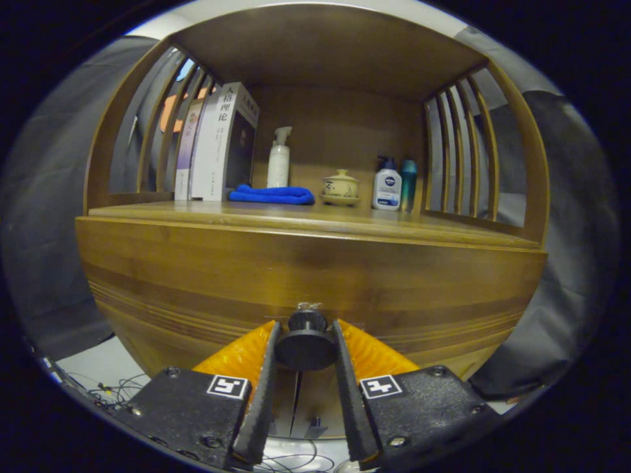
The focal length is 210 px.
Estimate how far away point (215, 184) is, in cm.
30.9
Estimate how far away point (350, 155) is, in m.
0.443
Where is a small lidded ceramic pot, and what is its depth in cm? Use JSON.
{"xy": [340, 187], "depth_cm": 38.8}
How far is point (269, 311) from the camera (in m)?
0.143
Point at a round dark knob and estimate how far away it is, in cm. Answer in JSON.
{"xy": [306, 341], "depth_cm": 10.9}
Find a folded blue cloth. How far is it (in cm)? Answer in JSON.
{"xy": [272, 194], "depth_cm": 33.2}
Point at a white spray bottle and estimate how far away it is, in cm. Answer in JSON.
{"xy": [279, 157], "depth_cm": 40.7}
